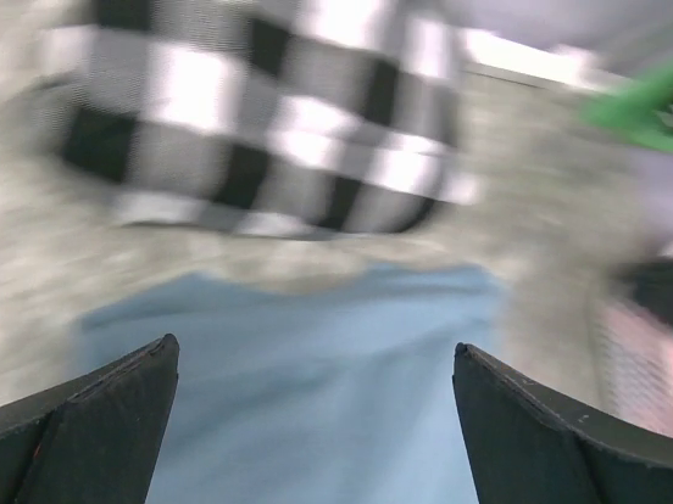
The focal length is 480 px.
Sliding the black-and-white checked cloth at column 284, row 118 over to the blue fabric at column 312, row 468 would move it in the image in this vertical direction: down.
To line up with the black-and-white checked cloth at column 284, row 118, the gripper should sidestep left.
